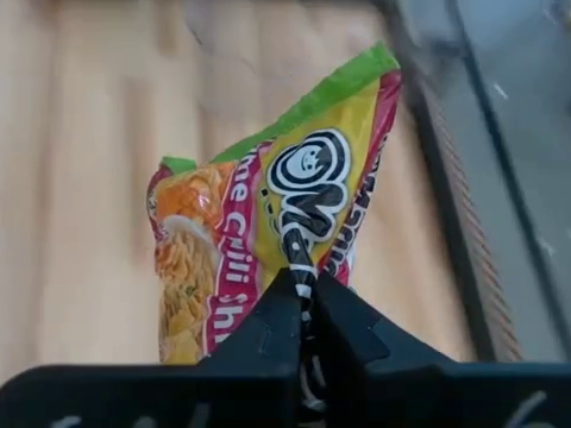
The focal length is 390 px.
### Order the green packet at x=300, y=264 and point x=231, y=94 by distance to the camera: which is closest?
green packet at x=300, y=264

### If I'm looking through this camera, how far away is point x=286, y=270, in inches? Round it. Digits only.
4

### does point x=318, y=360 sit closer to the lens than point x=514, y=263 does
Yes.

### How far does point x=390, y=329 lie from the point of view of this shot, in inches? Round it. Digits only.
3

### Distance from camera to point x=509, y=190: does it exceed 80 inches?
No.

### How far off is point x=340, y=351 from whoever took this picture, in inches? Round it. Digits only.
3

